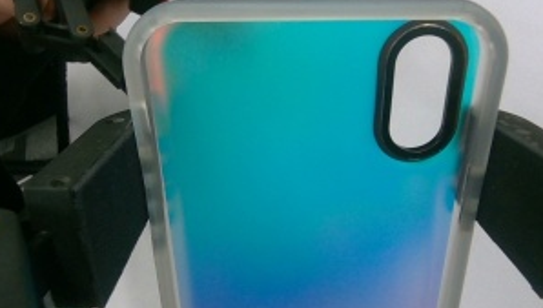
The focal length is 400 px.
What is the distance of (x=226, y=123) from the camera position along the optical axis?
0.073m

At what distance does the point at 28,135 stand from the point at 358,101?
151.8 cm

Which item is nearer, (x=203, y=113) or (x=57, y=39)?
(x=203, y=113)

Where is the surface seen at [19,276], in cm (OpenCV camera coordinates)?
(-3.4, 1.7, 5.5)

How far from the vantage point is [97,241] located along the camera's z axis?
0.226ft

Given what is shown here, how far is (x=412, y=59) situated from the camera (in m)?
0.313

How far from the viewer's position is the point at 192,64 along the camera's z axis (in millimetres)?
68

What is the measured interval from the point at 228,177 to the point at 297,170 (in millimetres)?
14

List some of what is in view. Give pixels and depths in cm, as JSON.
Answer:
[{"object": "case", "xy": [294, 221], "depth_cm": 8.2}]

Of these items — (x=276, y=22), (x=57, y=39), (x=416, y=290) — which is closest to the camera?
(x=276, y=22)

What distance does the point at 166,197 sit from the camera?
3.23 inches

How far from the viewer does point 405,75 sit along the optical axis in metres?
0.306

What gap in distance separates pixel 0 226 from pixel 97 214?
0.015 meters

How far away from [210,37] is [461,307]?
0.678ft

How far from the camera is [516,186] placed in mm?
75

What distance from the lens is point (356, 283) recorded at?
0.293 ft

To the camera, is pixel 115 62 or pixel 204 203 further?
pixel 115 62

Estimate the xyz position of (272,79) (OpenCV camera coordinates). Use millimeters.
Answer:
(0, -13, 68)
